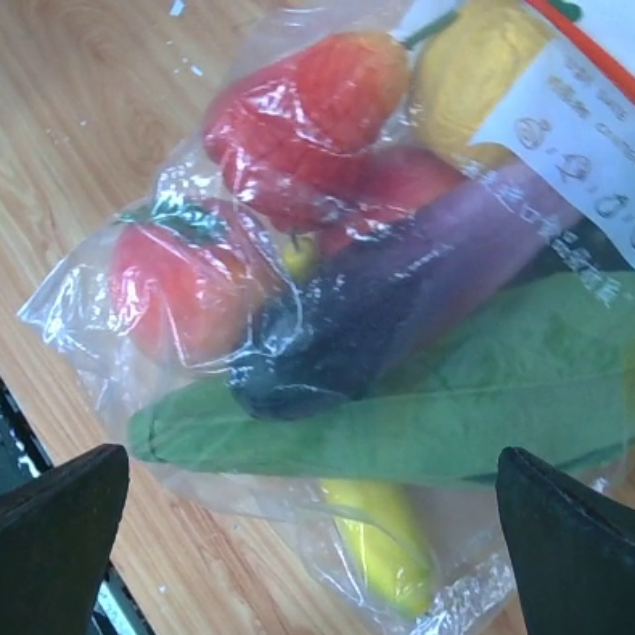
Depth-wise, along the approach, the white label seen at 563,119 lies in front of the fingers by 4.6 inches.
The left-right offset of the white label seen at 563,119 with respect to the end effector is 3.2 inches right.
